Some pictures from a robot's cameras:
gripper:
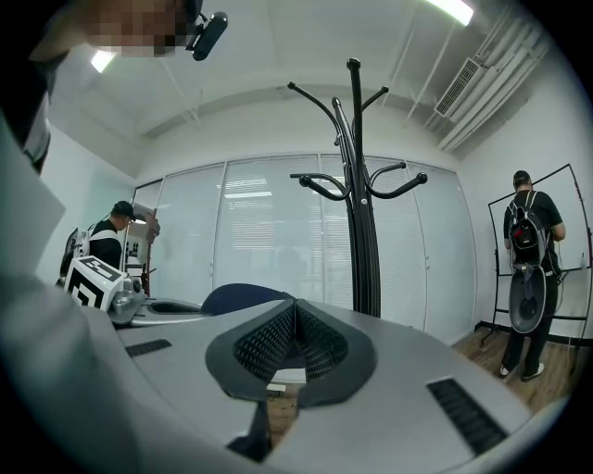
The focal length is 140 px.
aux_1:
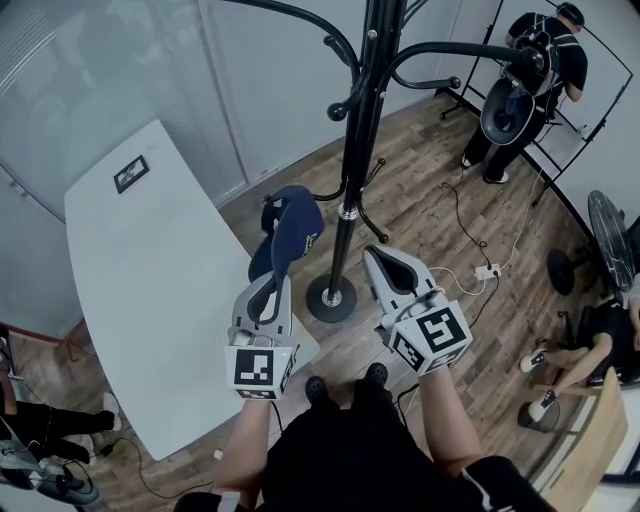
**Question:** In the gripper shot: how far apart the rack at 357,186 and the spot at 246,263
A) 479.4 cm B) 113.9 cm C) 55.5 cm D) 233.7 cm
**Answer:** B

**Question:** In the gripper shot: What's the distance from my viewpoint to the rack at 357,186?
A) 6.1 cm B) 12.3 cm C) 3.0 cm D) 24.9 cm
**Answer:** D

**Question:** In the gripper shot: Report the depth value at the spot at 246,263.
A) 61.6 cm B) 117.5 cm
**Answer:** B

